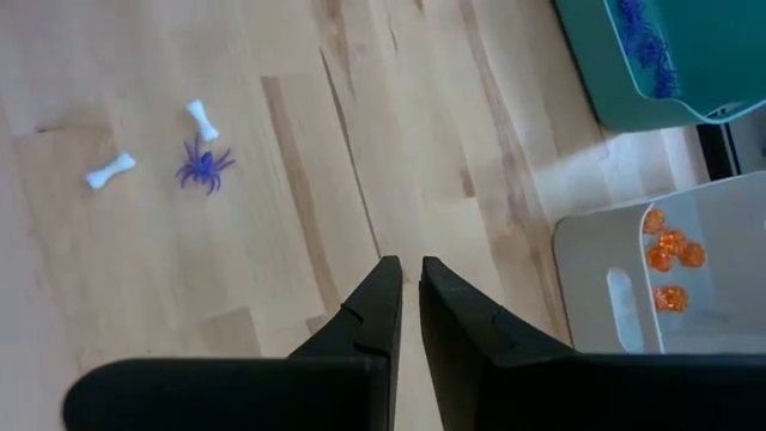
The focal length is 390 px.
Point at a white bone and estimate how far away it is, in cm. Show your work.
Position in the image: (208, 133)
Edges: (192, 102), (212, 139)
Apparent span = √((212 - 192)² + (139 - 102)²) = 42 px
Real span ≈ 2.4 cm
Depth = focal length × real span / apparent span = 390 × 2.4 / 42 = 22.3 cm
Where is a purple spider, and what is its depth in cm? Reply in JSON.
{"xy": [200, 168], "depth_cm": 22.8}
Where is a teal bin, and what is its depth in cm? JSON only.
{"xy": [711, 36], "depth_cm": 34.0}
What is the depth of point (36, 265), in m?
0.198
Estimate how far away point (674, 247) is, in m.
0.342
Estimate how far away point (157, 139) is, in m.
0.222
